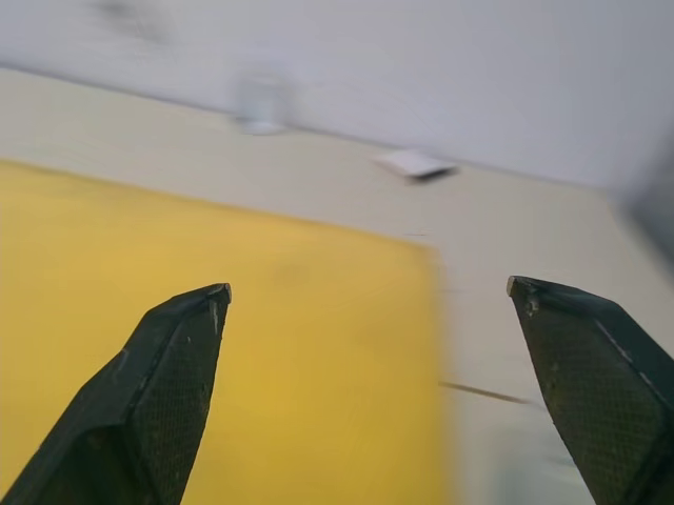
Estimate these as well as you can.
> Quick one: pixel (x=549, y=347) or pixel (x=424, y=179), which is farther out from the camera?
pixel (x=424, y=179)
> How far from pixel (x=549, y=347) is pixel (x=184, y=356)?
approximately 72 mm
> In this picture, how far from the camera is pixel (x=152, y=418)?
approximately 62 mm
